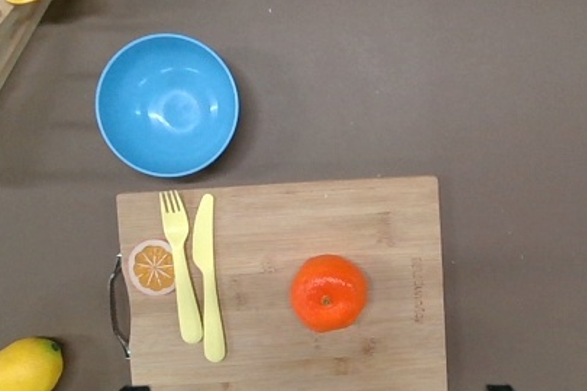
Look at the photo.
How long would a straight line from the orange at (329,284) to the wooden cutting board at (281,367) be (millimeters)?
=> 126
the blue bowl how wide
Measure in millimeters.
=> 134
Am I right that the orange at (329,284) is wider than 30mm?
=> Yes
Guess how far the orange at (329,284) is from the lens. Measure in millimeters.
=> 520
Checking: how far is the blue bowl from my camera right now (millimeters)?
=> 558
